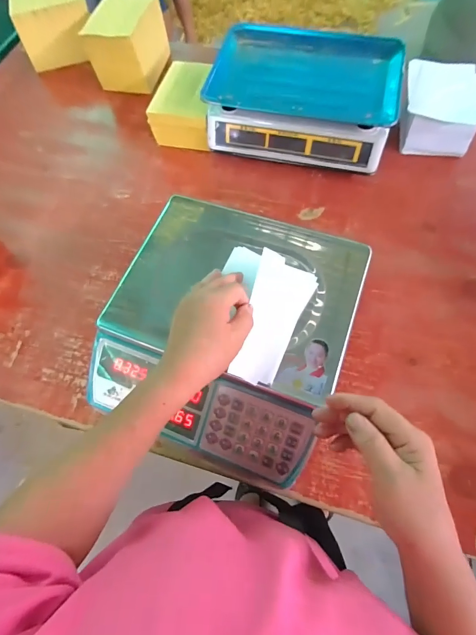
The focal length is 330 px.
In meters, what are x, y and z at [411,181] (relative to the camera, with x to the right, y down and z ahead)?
(0.314, -0.245, 0.601)

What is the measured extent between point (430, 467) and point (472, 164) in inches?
24.34

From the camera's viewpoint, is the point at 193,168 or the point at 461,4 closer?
the point at 193,168

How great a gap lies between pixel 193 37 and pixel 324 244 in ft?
7.834

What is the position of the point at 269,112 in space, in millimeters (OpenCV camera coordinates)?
(54, -360, 582)

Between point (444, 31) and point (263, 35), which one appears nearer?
point (263, 35)

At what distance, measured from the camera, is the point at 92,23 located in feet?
2.174

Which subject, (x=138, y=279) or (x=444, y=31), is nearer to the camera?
(x=138, y=279)

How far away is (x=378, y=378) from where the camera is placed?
0.465 m

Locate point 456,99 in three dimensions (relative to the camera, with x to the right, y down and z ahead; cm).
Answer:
(37.8, -37.7, 57.6)

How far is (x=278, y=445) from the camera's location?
387 millimetres

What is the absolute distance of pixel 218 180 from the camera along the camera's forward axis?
623 millimetres

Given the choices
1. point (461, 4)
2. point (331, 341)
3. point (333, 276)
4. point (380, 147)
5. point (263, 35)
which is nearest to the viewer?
point (331, 341)

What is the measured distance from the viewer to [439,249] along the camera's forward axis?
1.777ft

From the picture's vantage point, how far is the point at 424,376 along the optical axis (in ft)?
1.511

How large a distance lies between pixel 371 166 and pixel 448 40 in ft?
5.926

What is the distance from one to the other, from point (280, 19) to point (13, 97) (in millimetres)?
2179

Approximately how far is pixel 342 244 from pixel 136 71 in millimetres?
605

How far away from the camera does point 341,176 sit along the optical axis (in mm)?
624

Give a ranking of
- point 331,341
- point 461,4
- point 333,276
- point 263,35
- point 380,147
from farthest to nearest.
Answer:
point 461,4
point 263,35
point 380,147
point 333,276
point 331,341

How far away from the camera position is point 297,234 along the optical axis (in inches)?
18.11

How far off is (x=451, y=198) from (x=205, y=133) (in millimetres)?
466

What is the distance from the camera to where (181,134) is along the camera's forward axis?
639mm
